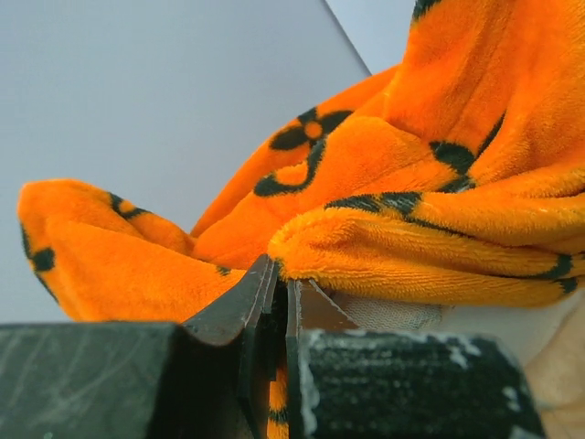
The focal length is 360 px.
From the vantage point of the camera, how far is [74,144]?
554 millimetres

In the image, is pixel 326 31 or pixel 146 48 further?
pixel 326 31

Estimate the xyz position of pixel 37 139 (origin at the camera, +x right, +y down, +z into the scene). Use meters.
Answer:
(-0.403, -0.125, 0.534)

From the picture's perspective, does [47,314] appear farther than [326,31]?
No

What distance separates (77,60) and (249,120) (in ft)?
1.031

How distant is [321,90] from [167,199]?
452 millimetres

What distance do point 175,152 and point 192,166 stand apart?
0.136 ft

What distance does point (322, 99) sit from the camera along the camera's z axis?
0.850 m

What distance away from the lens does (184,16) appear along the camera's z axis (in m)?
0.642

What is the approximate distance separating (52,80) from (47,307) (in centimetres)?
36.2

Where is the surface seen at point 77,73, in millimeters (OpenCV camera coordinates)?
(-359, -238, 561)

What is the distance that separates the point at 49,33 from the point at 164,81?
17.6 cm

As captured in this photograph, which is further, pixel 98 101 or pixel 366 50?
pixel 366 50

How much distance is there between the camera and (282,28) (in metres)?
0.766

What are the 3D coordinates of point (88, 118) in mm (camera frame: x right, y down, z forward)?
(-342, -166, 563)

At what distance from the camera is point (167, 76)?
0.629 m

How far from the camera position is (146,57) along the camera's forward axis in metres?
0.610

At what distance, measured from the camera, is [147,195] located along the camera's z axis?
2.032ft

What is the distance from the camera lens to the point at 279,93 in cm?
77.4

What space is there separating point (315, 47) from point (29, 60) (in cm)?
56.4

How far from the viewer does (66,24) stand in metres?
0.551
